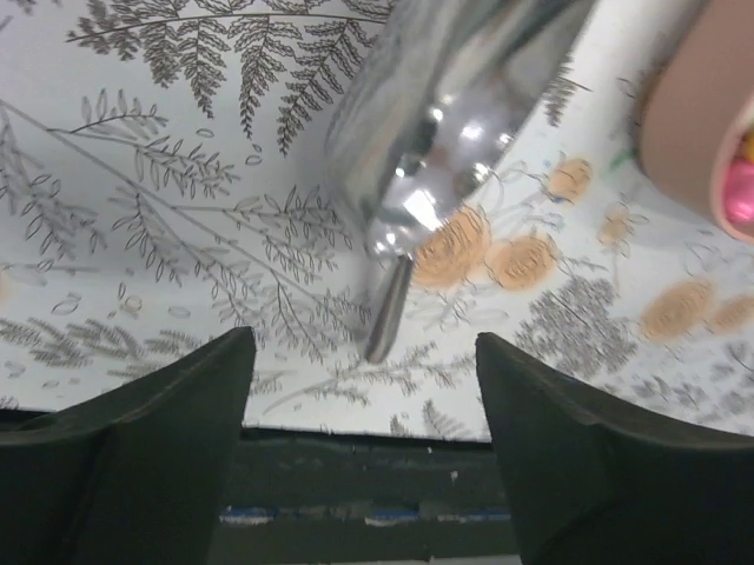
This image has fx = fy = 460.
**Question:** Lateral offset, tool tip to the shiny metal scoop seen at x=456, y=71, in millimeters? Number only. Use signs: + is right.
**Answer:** 20

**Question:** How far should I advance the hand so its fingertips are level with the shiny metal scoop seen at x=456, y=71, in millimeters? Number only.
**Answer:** 17

